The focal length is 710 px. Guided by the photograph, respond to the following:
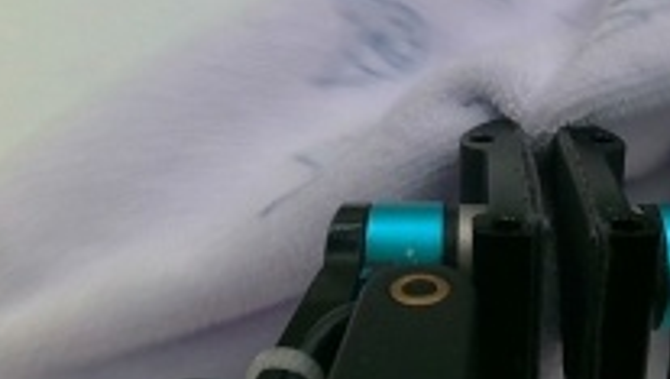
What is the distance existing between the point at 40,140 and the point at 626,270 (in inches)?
5.75

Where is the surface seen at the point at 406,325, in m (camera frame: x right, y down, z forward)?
(0.007, 0.013, 0.067)

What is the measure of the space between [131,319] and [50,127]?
0.077 m

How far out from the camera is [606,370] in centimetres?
7.6

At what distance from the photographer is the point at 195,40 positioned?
191 mm

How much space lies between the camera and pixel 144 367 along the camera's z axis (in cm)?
12.5

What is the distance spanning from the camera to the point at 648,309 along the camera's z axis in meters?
0.073

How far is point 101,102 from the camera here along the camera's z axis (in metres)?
0.179

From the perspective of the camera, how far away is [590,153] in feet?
0.290

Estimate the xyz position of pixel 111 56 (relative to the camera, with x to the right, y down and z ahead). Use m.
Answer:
(-0.056, -0.035, 0.193)

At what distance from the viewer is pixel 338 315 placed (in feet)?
0.251

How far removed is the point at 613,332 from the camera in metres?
0.075

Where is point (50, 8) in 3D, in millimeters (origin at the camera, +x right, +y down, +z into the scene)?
(-76, -50, 206)

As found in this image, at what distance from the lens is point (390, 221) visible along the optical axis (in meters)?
0.085
